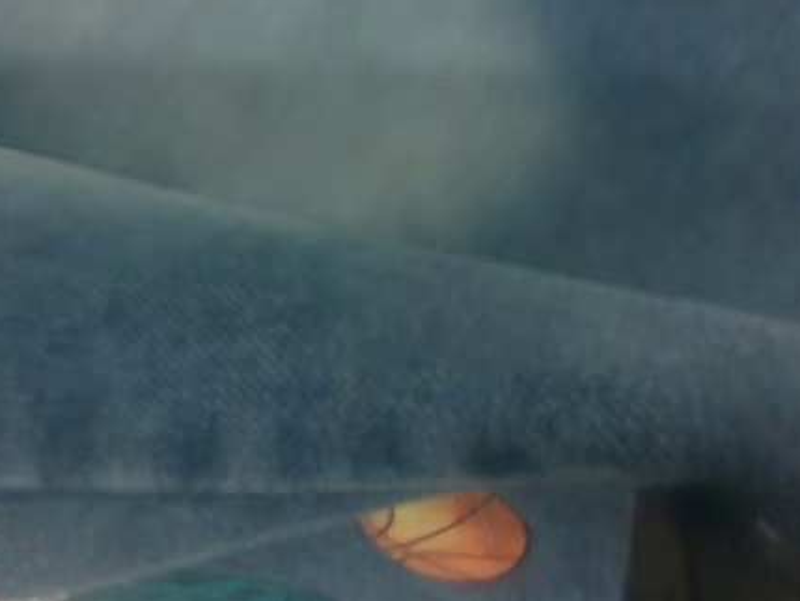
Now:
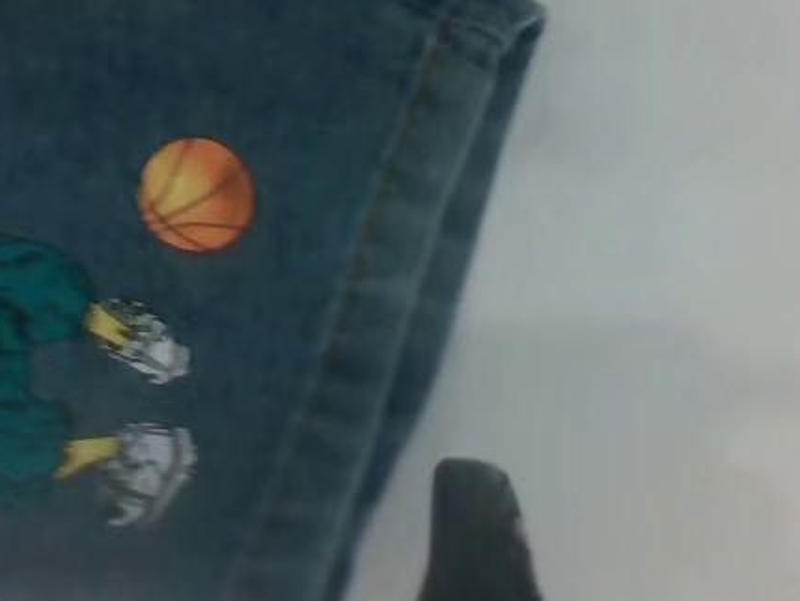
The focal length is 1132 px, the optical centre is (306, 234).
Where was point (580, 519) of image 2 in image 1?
out of view
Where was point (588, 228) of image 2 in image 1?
out of view
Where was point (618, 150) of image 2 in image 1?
out of view
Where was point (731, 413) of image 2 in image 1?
out of view
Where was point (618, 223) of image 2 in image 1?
out of view
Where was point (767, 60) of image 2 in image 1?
out of view
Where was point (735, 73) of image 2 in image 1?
out of view
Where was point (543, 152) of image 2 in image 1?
out of view
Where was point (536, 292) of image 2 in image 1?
out of view
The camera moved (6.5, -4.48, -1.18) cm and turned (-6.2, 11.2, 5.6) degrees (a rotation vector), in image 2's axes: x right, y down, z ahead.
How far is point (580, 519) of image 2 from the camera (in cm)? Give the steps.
Same point in image 1: out of view, so can't triangulate
Estimated depth ≈ 29.2 cm
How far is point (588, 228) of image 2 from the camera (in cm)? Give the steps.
Same point in image 1: out of view, so can't triangulate
Estimated depth ≈ 30.5 cm
